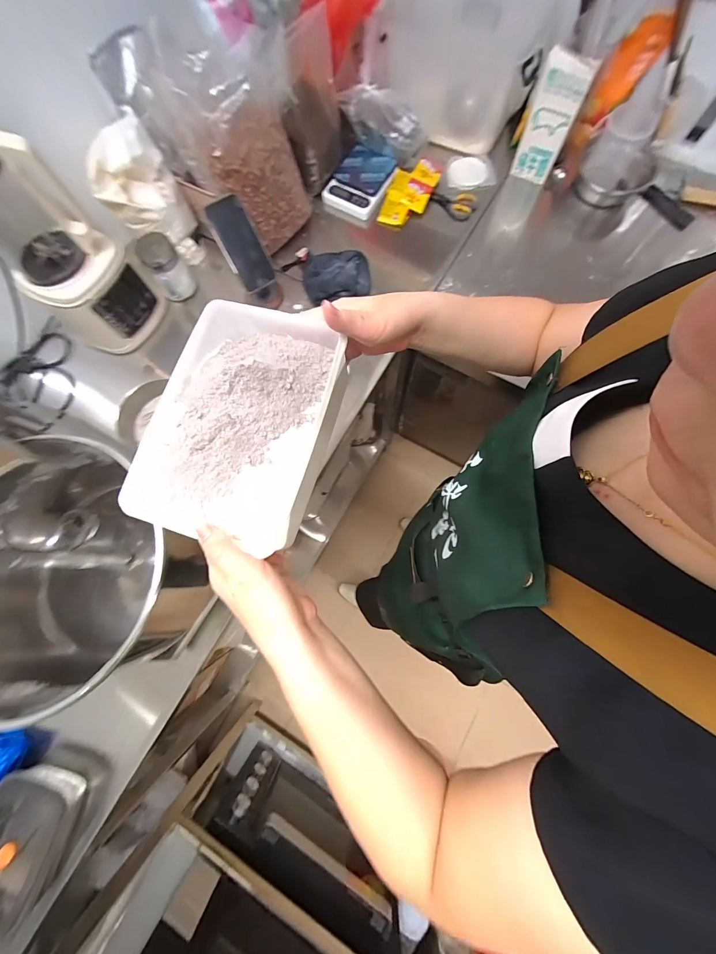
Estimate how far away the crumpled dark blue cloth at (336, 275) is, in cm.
76.0
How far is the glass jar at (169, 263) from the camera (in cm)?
72.2
